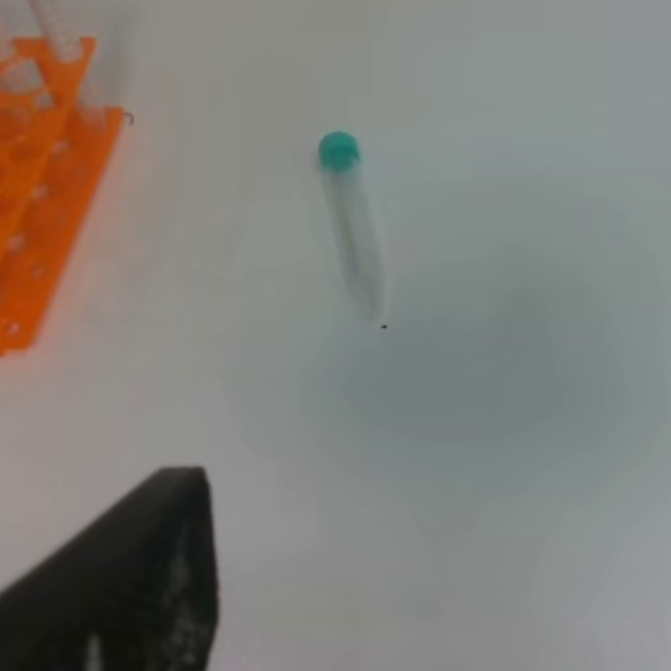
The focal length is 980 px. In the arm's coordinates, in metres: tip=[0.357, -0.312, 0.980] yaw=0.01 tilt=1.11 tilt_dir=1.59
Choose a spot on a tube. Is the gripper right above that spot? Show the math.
Tube: pixel (353, 227)
Where the gripper would land: below the picture
Error right in the picture ~ -0.067 m
Error up in the picture ~ 0.295 m
Picture right, in the arm's axes = (cos(yaw), sin(yaw)) = (cos(0.01), sin(0.01)) = (1.000, 0.010)
Picture up, in the arm's axes = (-sin(yaw), cos(yaw)) = (-0.010, 1.000)
Move = error right * picture right + error up * picture up = -0.067 * (1.000, 0.010) + 0.295 * (-0.010, 1.000) = (-0.070, 0.294) m
New position = tip + move = (0.357, -0.312) + (-0.070, 0.294) = (0.287, -0.018) m
Length of the move = sqrt((-0.070)**2 + 0.294**2) = 0.302 m
Lined up (within 0.02 m)? 0.302 >= 0.02, so no
